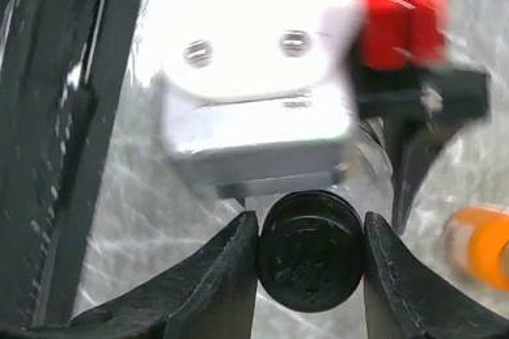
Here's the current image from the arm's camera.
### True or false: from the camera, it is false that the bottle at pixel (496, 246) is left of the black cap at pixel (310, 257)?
true

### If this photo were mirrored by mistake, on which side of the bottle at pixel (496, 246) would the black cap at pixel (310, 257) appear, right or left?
right

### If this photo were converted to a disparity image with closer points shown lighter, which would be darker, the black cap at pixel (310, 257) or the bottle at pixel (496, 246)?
the bottle

